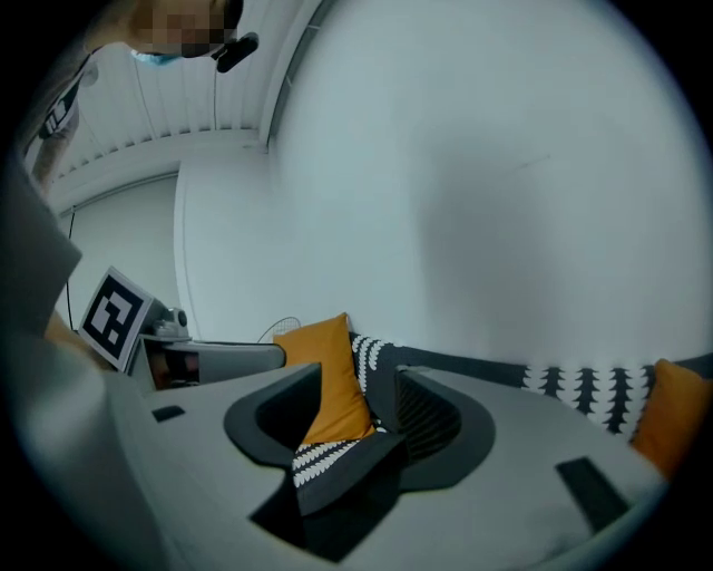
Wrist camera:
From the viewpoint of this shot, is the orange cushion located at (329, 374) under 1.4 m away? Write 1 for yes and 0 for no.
1
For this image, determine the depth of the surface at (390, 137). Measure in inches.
~15.7 in.
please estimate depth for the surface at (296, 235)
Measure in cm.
~114.6 cm.
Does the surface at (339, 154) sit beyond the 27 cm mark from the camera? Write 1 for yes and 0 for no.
1
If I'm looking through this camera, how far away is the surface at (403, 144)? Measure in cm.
~37.3 cm.
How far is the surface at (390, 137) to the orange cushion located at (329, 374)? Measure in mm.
~806 mm.
